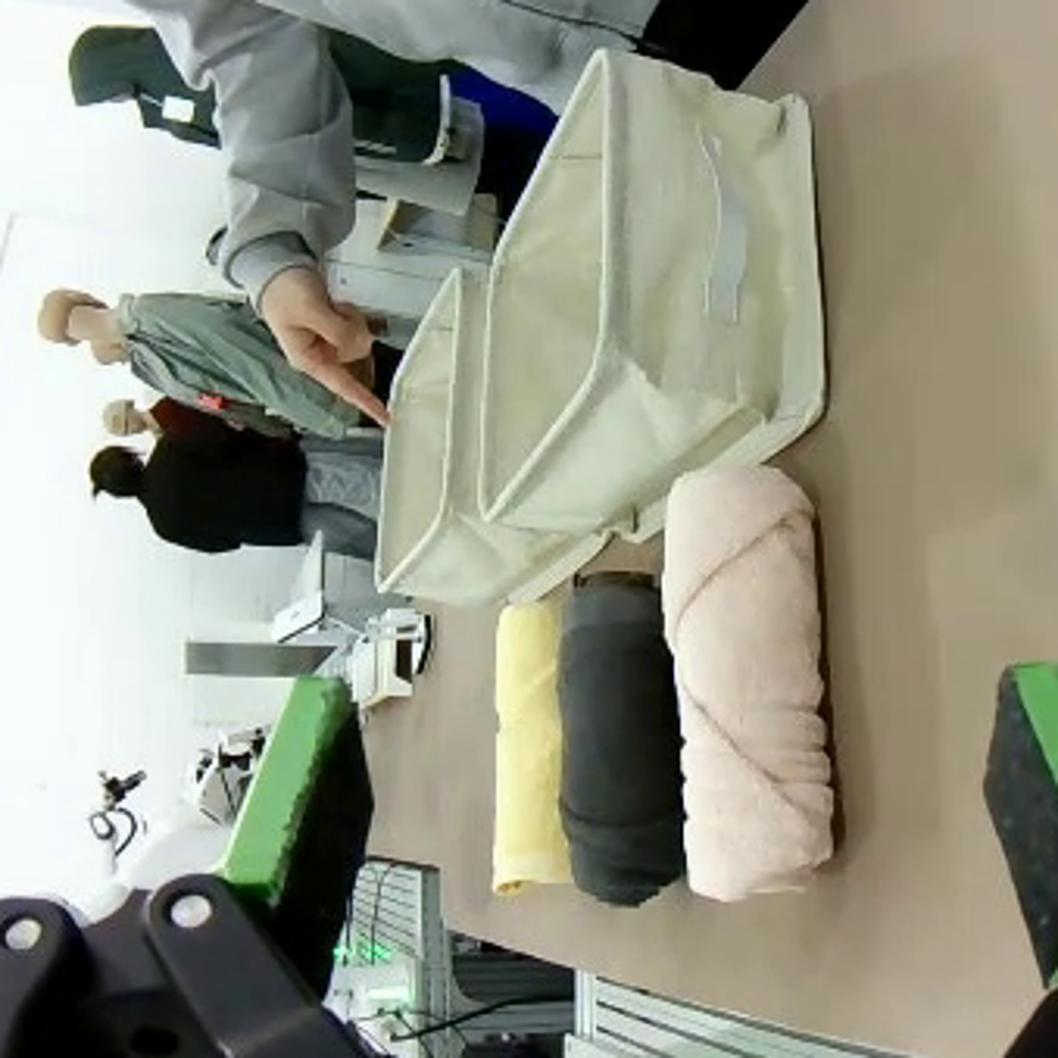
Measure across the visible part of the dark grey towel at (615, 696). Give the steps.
Real size ≈ 20.2 cm
Edge pixels: (610, 581), (625, 902)
Apparent size = √((625 − 610)² + (902 − 581)²) = 321 px
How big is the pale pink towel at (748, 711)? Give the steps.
Real size ≈ 21.0 cm
Edge pixels: (732, 468), (761, 892)
Apparent size = √((761 − 732)² + (892 − 468)²) = 425 px
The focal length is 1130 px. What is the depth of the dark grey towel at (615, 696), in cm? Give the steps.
Distance from the camera = focal length × real size / apparent size = 1130 × 20.2 / 321 = 71.1 cm
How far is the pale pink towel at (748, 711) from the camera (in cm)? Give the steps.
Distance from the camera = focal length × real size / apparent size = 1130 × 21.0 / 425 = 55.8 cm
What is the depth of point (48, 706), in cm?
407.0
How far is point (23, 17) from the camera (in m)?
3.99
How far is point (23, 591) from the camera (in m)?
4.25
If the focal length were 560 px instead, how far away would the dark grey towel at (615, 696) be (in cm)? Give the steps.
Distance from the camera = focal length × real size / apparent size = 560 × 20.2 / 321 = 35.2 cm
